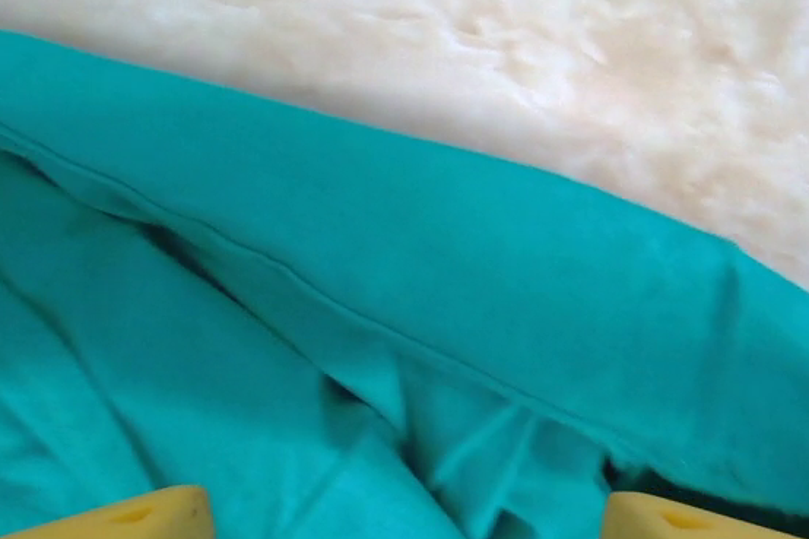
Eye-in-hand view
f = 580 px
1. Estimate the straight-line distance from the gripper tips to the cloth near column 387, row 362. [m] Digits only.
0.090
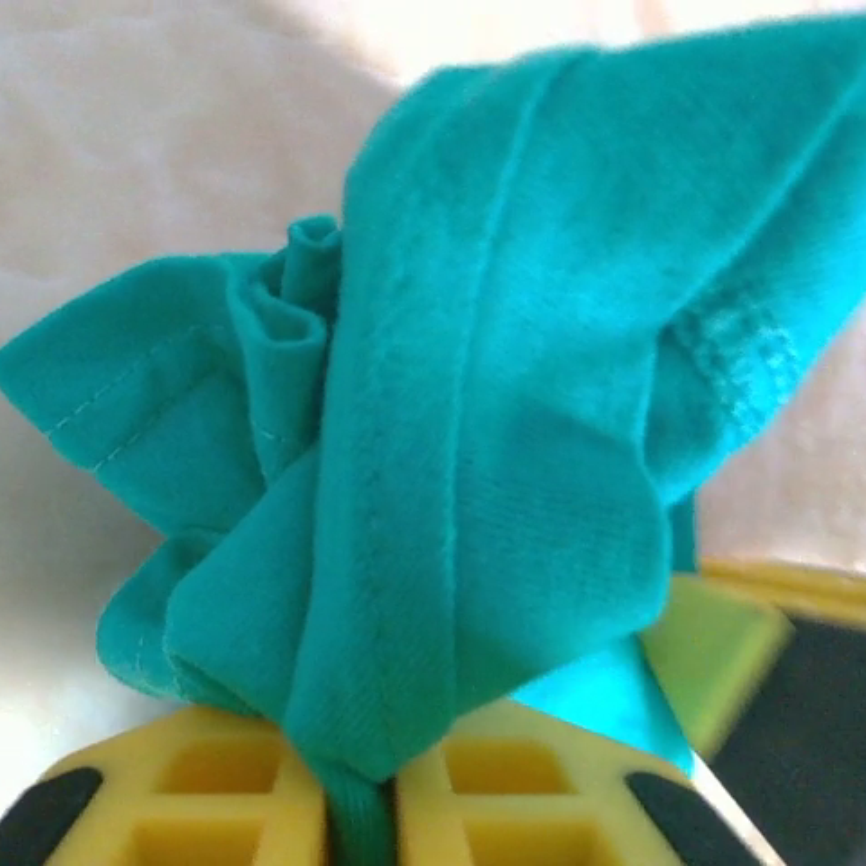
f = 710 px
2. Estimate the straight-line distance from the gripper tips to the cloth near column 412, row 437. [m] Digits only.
0.044
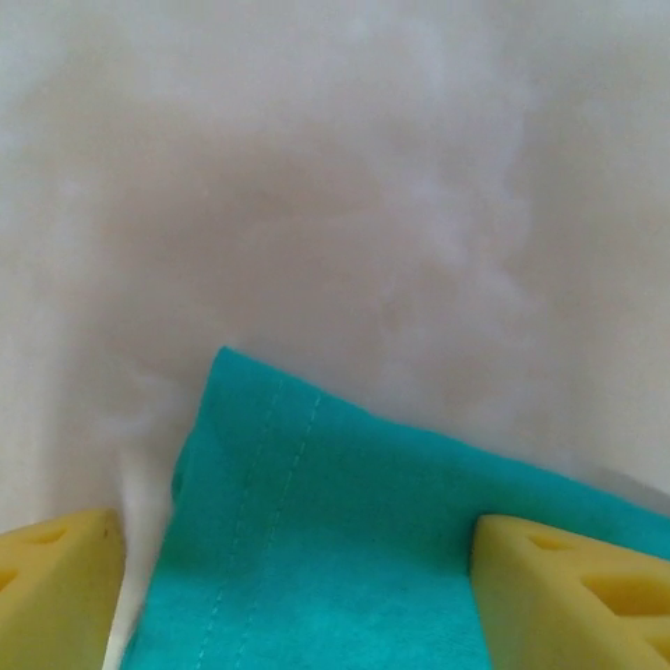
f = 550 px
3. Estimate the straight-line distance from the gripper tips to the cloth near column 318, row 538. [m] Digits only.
0.004
